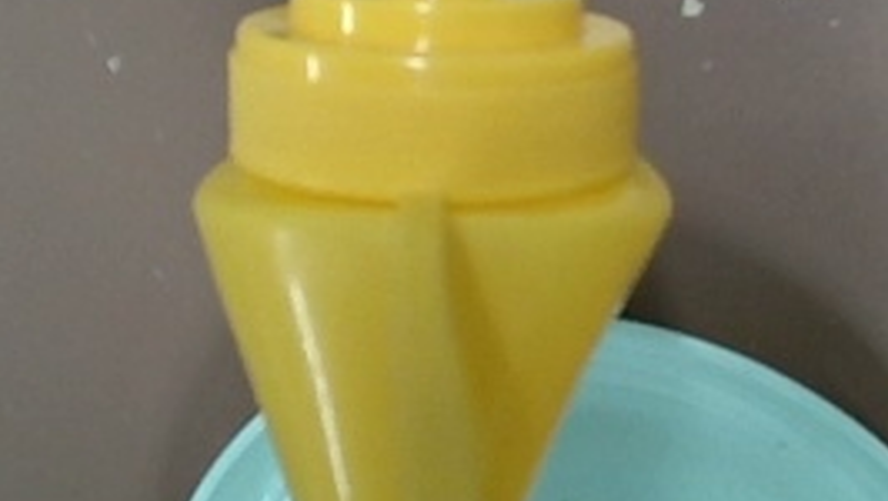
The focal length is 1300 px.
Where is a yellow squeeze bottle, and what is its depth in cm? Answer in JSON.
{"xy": [435, 212], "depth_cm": 11.6}
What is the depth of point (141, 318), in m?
0.311
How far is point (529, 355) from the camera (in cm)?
11.9
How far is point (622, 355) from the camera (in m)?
0.267
